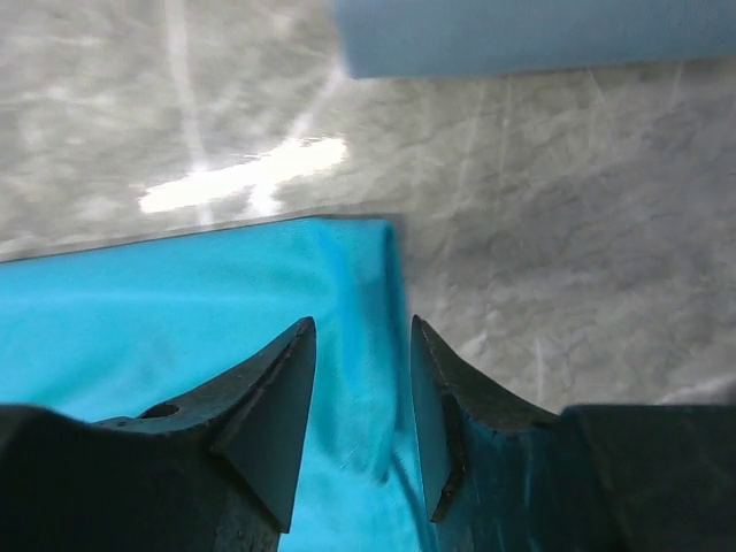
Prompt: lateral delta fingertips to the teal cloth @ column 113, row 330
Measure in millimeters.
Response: Left 121 millimeters.

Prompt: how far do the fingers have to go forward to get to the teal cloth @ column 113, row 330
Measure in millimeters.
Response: 34 millimeters.

